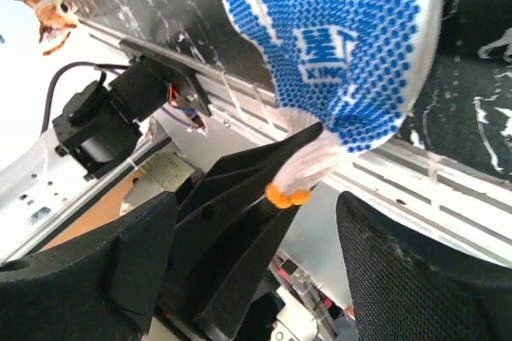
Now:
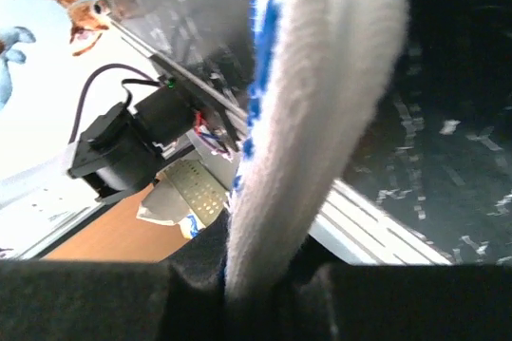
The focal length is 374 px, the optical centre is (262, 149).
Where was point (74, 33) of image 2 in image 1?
[43, 33]
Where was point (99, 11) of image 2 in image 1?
[66, 10]
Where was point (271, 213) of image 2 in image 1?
moved
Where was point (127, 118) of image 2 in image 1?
[103, 93]
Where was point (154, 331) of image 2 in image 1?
on the gripper
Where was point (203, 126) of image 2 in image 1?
[176, 100]
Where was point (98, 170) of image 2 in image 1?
[82, 143]
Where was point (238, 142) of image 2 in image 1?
[210, 106]
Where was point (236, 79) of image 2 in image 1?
[200, 32]
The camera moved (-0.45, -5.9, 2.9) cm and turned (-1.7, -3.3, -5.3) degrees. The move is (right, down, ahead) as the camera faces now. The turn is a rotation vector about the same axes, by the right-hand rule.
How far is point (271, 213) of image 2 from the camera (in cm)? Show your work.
Match in image 1: it moved, so can't triangulate
Estimated depth ~ 6.4 cm
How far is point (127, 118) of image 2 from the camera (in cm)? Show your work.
Match in image 1: (103, 93)
Lens distortion: small
With the camera's turn undone = (103, 93) rotated by (1.7, 3.3, 5.3) degrees = (133, 70)
Shift in y = 70 - 118 = -48 px
Pixels from centre = 70 - 149 = -79 px
Depth = (focal length * move down - pixels from centre * move ahead) / shift = (374 * (-5.9) - (-79) * 2.9) / (-48) = (-2206.6 - (-229.1)) / (-48) = -1977.5 / (-48) = 41.2 cm
